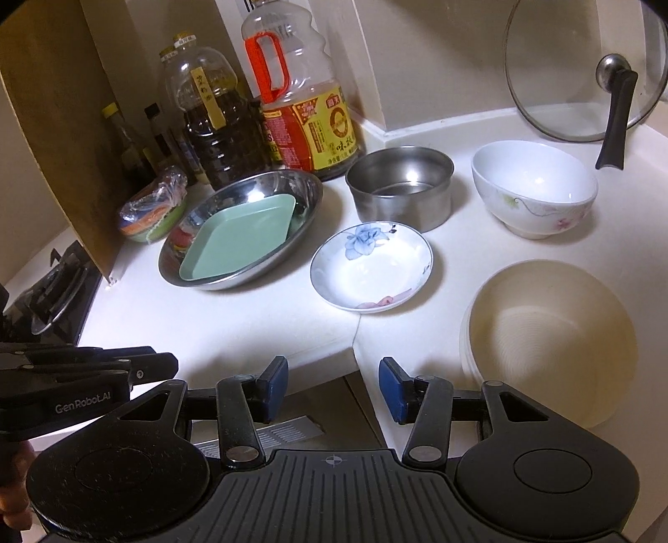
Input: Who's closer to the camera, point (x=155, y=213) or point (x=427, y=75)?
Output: Point (x=427, y=75).
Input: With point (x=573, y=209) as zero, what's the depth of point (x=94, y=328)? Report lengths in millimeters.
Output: About 171 mm.
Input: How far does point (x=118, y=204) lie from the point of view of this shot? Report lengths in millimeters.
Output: About 477 mm.
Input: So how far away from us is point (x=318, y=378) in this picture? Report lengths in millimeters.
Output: About 247 mm.
